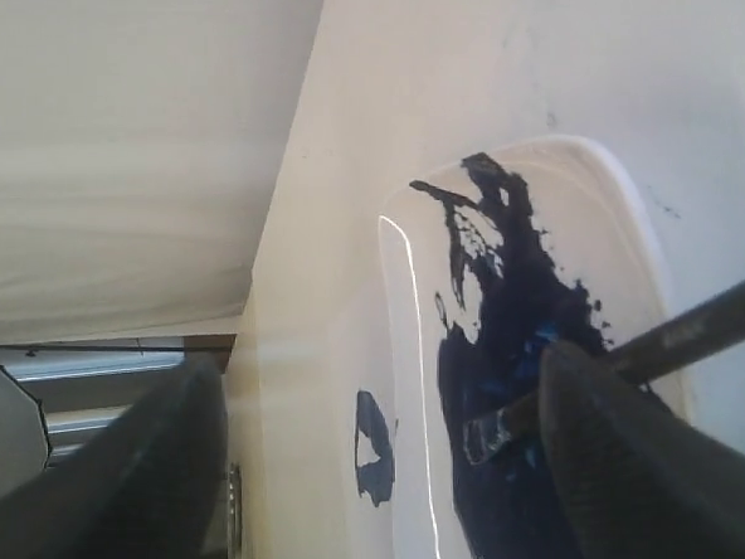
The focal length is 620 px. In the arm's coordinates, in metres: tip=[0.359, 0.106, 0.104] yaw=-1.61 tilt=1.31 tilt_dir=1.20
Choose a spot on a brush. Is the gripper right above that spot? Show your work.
Brush: at (696, 326)
Where the gripper would land: (689, 380)
Offset right in the image: about 0.004 m
Offset up in the image: about 0.013 m
Image right, in the arm's axes = (cos(yaw), sin(yaw)) = (cos(-1.61), sin(-1.61)) = (-0.039, -0.999)
Image up, in the arm's axes = (-sin(yaw), cos(yaw)) = (0.999, -0.039)
Move = offset right * image right + offset up * image up = 0.004 * (-0.039, -0.999) + 0.013 * (0.999, -0.039) = (0.013, -0.005) m
New position = tip + move = (0.359, 0.106) + (0.013, -0.005) = (0.372, 0.101) m
Length of the move = sqrt(0.013^2 + (-0.005)^2) = 0.014 m
Lined up (within 0.02 m)? 0.014 < 0.02, so yes
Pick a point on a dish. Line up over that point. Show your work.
Dish: at (622, 208)
Where the gripper would land: (689, 380)
Offset right in the image: about -0.053 m
Offset up in the image: about 0.039 m
Image right, in the arm's axes = (cos(yaw), sin(yaw)) = (cos(-1.61), sin(-1.61)) = (-0.039, -0.999)
Image up, in the arm's axes = (-sin(yaw), cos(yaw)) = (0.999, -0.039)
Move = offset right * image right + offset up * image up = -0.053 * (-0.039, -0.999) + 0.039 * (0.999, -0.039) = (0.041, 0.051) m
New position = tip + move = (0.359, 0.106) + (0.041, 0.051) = (0.400, 0.157) m
Length of the move = sqrt(0.041^2 + 0.051^2) = 0.065 m
Already lined up (within 0.02 m)? 0.065 >= 0.02, so no
